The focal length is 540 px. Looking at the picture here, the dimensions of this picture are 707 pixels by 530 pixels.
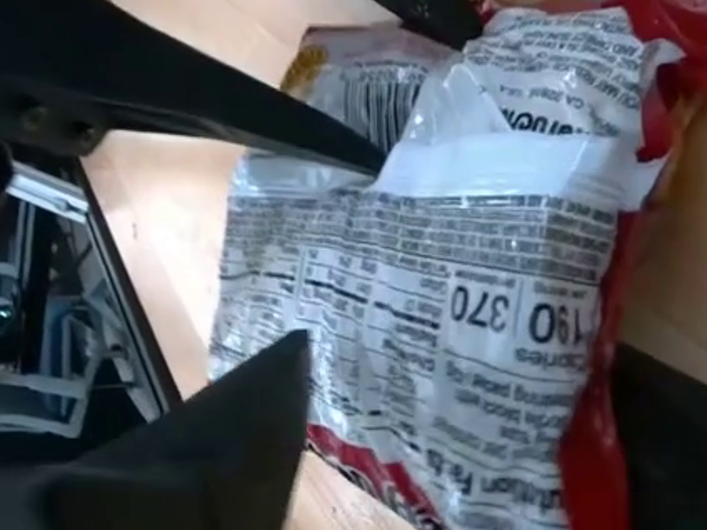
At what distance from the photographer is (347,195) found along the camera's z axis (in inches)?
4.38

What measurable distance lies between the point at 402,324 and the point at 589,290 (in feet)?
0.10

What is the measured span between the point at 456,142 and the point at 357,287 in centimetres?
3.2

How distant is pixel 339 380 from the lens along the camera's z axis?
0.343 ft

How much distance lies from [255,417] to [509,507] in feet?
0.13

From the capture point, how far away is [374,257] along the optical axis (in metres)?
0.10

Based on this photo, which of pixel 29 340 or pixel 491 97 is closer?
pixel 491 97

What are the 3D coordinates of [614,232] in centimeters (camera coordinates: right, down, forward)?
(3.8, -0.5, 7.7)

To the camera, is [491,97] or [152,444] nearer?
[152,444]

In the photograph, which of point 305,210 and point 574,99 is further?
point 305,210

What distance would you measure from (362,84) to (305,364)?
0.207 ft

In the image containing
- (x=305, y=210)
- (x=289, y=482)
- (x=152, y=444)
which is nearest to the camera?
(x=152, y=444)

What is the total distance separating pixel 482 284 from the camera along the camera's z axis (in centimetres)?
8.3

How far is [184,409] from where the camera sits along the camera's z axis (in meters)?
0.07

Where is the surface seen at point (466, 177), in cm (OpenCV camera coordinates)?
(1.9, -1.5, 8.9)

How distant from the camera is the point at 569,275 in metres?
0.08

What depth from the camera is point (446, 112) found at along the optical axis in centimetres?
9.7

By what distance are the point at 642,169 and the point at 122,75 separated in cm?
8.8

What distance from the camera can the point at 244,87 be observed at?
104 millimetres

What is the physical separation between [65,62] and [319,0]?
0.11m

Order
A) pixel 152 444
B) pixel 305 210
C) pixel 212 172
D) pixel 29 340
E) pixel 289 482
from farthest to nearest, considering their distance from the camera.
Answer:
pixel 29 340 → pixel 212 172 → pixel 305 210 → pixel 289 482 → pixel 152 444

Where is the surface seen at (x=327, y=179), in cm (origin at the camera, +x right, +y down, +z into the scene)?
(-0.5, -1.9, 11.8)

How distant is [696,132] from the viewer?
9.0 centimetres
